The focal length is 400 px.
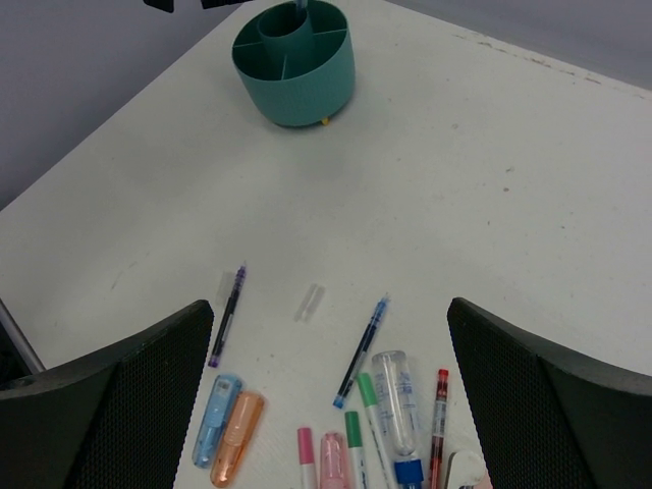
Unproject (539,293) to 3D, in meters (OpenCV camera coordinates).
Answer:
(0.201, 0.042, 0.390)

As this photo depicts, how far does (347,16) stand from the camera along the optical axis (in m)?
0.63

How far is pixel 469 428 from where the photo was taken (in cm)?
35.1

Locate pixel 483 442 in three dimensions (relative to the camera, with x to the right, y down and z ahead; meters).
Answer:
(0.044, 0.057, 0.117)

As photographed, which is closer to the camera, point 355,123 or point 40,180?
point 355,123

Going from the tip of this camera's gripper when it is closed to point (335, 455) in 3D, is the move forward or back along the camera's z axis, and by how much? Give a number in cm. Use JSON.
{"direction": "forward", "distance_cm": 20.4}

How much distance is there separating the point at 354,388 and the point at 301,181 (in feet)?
0.85

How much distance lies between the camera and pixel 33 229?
0.56 metres

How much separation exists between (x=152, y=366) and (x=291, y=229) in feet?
1.25

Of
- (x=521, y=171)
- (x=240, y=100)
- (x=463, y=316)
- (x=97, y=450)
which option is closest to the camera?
(x=97, y=450)

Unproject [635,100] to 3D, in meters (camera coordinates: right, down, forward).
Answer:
(0.354, -0.177, 0.466)

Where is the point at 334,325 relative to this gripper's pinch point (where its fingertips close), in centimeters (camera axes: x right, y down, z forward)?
(0.2, 6.0, 26.7)

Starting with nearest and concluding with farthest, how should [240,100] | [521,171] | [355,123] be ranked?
[521,171]
[355,123]
[240,100]

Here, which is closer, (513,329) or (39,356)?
(513,329)

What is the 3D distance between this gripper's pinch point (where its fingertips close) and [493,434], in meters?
0.07

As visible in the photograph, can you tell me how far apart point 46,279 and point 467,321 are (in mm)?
570

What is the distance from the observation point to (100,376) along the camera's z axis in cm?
8.0

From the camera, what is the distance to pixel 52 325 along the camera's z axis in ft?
1.59

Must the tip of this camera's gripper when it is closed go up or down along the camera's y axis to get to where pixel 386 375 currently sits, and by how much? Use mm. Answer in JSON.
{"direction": "down", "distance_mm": 94}

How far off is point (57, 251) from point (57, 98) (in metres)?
0.25

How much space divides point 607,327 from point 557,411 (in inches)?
14.07

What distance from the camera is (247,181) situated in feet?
1.72

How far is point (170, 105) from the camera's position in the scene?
2.039ft

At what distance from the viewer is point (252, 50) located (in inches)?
19.72

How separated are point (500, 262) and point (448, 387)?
13.9cm

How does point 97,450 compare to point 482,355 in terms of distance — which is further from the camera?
point 482,355

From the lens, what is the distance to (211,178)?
537 mm
